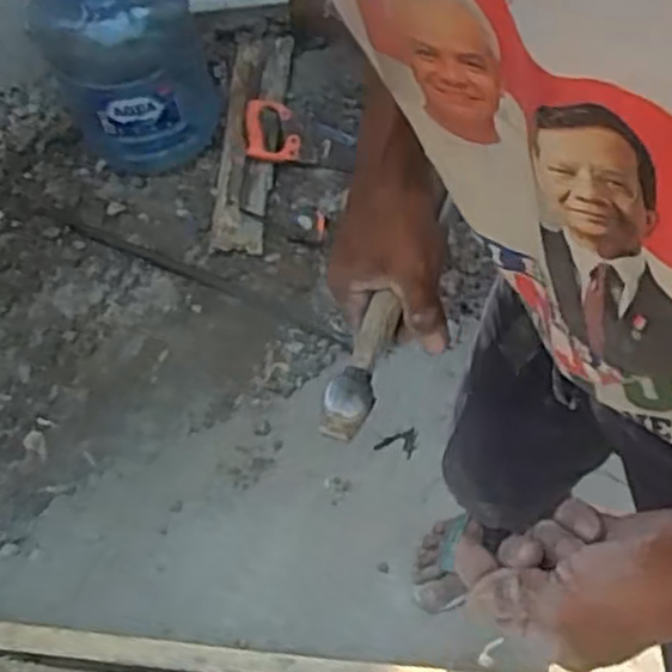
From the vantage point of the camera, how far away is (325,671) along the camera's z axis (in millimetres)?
1249

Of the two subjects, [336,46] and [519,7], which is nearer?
[519,7]

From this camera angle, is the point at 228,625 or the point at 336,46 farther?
the point at 336,46

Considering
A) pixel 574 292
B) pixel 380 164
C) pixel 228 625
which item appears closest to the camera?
pixel 574 292

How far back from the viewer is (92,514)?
157.2 cm

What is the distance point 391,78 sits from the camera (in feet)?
1.220

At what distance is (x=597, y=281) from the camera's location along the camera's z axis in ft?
1.039

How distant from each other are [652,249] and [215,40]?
178.9cm

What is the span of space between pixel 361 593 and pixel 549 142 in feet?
3.952

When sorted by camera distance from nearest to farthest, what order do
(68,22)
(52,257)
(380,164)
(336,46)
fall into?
(380,164)
(68,22)
(52,257)
(336,46)

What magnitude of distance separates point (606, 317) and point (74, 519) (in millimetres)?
1397

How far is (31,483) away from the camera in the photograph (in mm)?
1619

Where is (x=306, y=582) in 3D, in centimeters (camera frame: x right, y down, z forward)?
(-4.0, 39.0, 142.2)

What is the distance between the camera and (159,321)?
1.684 metres

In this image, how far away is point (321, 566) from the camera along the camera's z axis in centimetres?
142.5

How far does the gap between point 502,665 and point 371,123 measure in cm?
94.5

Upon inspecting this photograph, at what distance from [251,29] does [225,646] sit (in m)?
1.310

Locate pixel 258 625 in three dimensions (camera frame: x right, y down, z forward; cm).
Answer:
(-11.2, 44.5, 139.6)

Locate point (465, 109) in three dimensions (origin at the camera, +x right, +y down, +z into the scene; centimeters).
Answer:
(5.2, -9.0, 33.5)

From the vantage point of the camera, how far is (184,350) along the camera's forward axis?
1.680 metres

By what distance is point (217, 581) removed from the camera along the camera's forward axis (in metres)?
1.457

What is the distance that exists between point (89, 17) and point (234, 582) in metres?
1.002

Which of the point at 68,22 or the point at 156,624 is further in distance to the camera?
the point at 68,22
